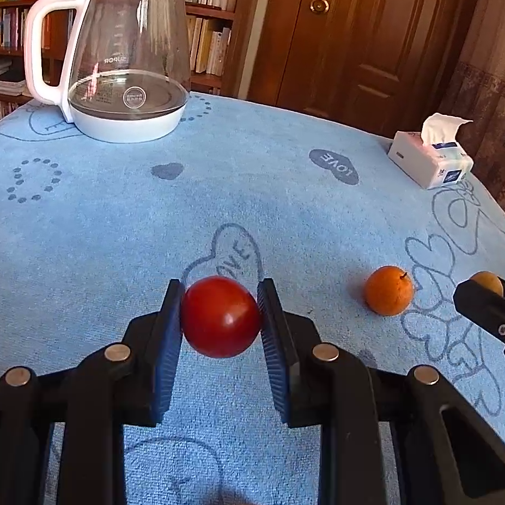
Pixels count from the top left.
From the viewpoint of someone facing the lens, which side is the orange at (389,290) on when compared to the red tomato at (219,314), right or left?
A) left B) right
A
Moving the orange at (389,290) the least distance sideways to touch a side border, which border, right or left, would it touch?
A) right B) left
A
